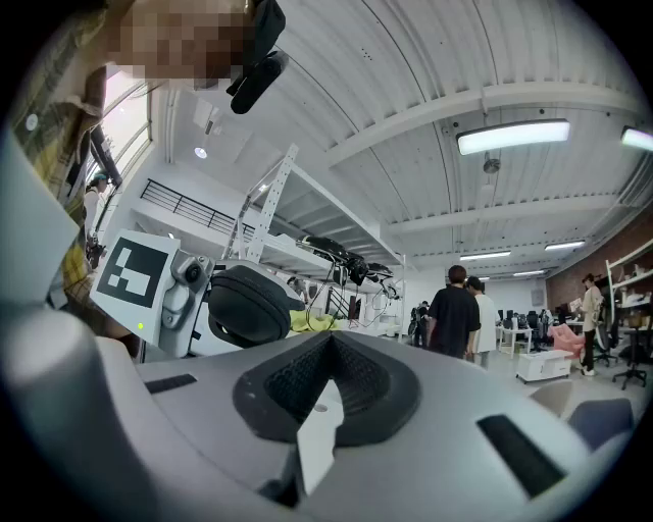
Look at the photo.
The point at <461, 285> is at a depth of 131.7 cm.
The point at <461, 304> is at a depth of 115.4 cm.
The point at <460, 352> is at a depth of 101.7 cm.
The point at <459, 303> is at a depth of 116.8 cm.
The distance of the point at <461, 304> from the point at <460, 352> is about 45.0 cm.
